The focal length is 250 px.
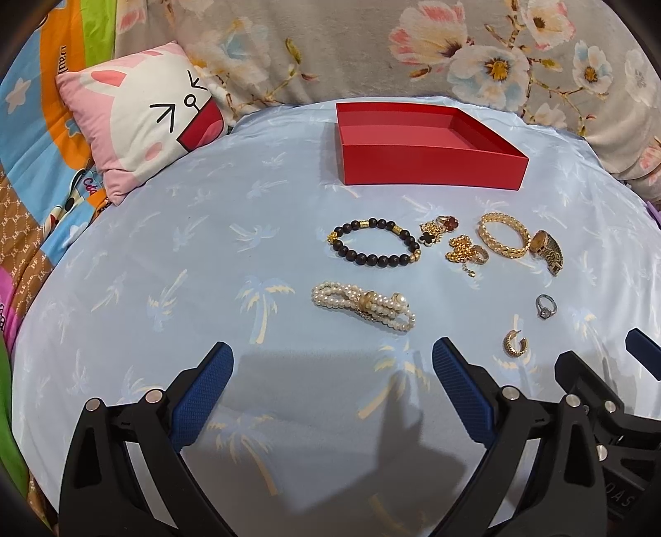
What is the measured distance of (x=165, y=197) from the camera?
1.007ft

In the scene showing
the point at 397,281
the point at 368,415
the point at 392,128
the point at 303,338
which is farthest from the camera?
the point at 392,128

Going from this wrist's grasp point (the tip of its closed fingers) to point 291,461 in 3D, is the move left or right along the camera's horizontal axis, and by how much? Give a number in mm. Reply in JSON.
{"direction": "left", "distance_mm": 20}

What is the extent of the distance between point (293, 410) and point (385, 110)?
1.583ft

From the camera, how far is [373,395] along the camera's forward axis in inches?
4.86

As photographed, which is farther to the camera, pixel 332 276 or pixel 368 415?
pixel 332 276

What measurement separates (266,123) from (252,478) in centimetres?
54.0

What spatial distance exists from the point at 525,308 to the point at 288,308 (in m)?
0.174

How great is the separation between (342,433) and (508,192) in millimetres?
323

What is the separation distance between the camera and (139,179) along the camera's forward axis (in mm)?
355

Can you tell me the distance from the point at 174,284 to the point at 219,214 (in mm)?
100

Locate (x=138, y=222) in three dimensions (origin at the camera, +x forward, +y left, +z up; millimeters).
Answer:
(268, 261, 61)

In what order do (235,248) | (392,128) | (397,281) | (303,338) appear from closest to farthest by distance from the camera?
1. (303,338)
2. (397,281)
3. (235,248)
4. (392,128)

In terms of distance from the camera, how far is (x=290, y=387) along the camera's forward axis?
13.0 centimetres

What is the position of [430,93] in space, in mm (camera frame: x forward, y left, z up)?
(469, -240, 420)

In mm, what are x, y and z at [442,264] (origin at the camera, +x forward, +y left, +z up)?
(184, -86, 3)

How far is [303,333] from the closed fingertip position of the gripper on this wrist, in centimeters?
2.9

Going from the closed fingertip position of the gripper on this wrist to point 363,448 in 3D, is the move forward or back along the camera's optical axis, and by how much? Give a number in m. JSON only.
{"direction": "back", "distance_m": 0.027}

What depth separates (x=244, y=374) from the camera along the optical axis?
13.5 cm

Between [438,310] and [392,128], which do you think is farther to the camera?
[392,128]

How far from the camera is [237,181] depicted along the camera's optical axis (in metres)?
0.308

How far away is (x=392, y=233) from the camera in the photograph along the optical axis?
0.213 metres

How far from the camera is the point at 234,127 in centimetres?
57.3

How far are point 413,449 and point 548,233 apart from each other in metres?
0.260

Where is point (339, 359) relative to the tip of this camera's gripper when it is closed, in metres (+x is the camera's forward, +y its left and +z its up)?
(0.009, -0.005, -0.018)

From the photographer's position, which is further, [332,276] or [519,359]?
[332,276]

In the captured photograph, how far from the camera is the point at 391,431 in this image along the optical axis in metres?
0.108
